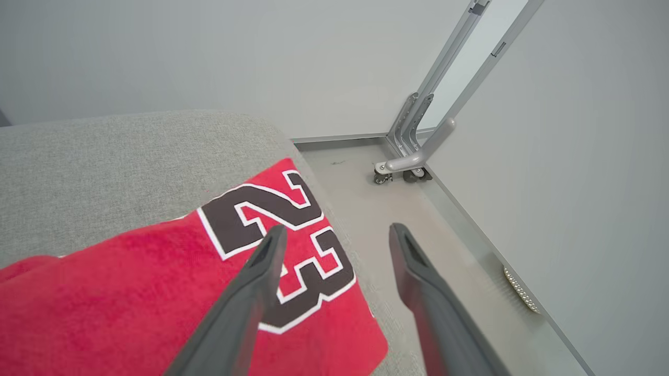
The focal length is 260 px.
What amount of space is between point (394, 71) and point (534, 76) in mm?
308

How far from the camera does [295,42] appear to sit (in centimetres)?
51.2

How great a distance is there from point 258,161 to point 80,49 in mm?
382

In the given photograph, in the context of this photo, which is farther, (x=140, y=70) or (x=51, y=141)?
(x=140, y=70)

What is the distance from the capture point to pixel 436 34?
61.8 centimetres

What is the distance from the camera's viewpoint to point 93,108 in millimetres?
470

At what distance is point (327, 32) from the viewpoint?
0.521 meters

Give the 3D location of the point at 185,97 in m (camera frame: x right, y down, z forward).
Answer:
(-0.301, -0.184, 0.523)

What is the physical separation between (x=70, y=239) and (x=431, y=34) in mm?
733

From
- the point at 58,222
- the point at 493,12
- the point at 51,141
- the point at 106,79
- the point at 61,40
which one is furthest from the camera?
the point at 493,12

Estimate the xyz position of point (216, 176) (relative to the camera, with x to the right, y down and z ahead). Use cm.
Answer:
(-11.1, -1.0, 24.7)

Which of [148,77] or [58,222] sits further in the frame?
[148,77]

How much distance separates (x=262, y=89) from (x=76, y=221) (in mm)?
459

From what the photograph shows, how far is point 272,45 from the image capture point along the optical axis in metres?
0.500

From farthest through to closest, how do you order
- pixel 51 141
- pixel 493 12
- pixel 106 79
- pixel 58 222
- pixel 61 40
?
pixel 493 12 → pixel 106 79 → pixel 61 40 → pixel 51 141 → pixel 58 222

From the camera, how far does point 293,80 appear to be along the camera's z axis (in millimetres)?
585

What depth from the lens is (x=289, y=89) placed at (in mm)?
604

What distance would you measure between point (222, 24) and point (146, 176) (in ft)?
1.132

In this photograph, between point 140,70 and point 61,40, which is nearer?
point 61,40

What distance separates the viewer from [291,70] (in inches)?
22.26

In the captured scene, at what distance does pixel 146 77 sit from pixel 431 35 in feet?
2.049

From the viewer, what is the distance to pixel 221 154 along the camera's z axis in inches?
10.52

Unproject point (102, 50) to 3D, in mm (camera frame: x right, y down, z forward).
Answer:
(-371, -222, 401)
